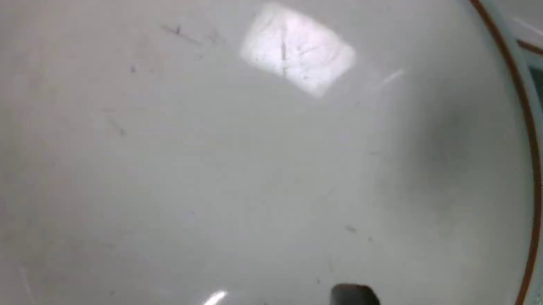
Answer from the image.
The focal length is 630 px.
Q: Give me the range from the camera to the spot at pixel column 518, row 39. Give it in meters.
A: 0.142 m
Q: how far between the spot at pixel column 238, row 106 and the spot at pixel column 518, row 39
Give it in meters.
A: 0.068 m
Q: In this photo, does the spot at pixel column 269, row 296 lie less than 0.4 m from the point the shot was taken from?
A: yes
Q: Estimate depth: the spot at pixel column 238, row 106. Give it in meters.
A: 0.165 m
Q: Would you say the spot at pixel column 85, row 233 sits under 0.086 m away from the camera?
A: no
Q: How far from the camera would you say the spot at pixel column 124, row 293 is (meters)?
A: 0.169 m
